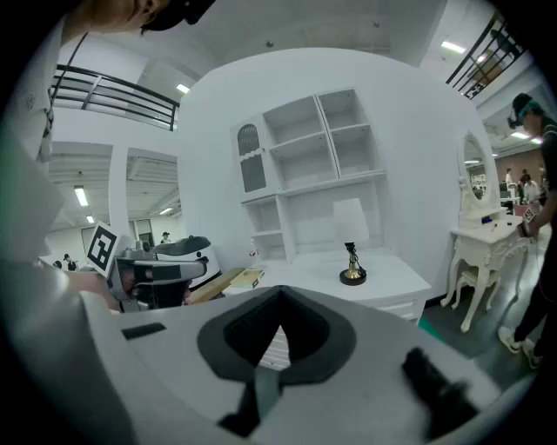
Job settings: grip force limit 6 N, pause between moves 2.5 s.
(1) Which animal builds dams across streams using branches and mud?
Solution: The beaver
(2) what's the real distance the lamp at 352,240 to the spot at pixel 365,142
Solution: 777 millimeters
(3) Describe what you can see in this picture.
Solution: A fisheye view past a gripper shows a white desk with shelves above it and a lamp on top, with a white vanity table and a standing person to the right and a large open room around them.
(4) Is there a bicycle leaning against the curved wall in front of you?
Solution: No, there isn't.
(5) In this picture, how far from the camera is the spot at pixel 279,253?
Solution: 1183 millimeters
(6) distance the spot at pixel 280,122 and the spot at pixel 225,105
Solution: 942 millimeters
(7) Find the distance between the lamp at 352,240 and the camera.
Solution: 493 millimeters
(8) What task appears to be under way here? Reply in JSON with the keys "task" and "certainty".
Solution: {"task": "moving a gripper near a white desk with a lamp on it, possibly to handle something there", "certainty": "low"}
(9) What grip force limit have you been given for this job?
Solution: 6 N
